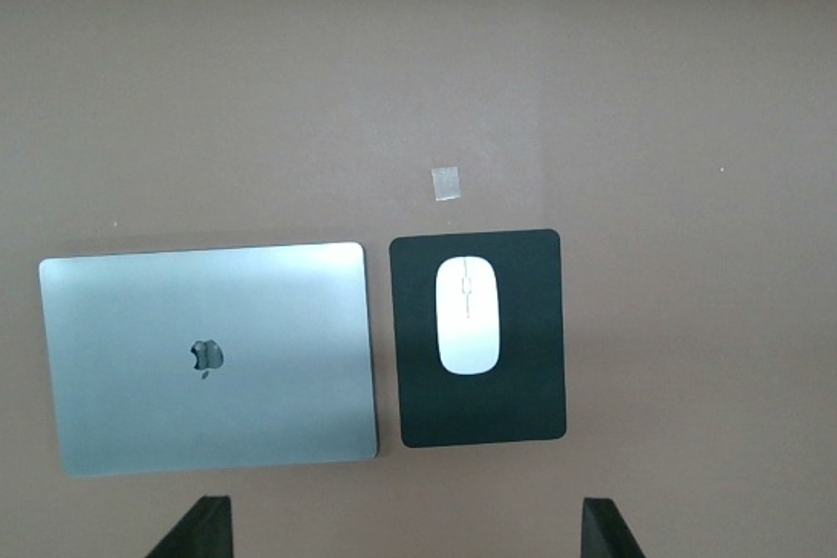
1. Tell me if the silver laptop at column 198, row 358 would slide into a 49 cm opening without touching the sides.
yep
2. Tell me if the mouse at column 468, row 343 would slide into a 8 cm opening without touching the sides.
yep
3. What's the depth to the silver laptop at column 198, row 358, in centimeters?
55.9 cm
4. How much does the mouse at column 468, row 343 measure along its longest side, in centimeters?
11.3 cm
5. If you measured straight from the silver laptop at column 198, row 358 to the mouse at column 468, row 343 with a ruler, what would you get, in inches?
10.1 in
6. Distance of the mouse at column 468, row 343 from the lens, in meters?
0.577 m
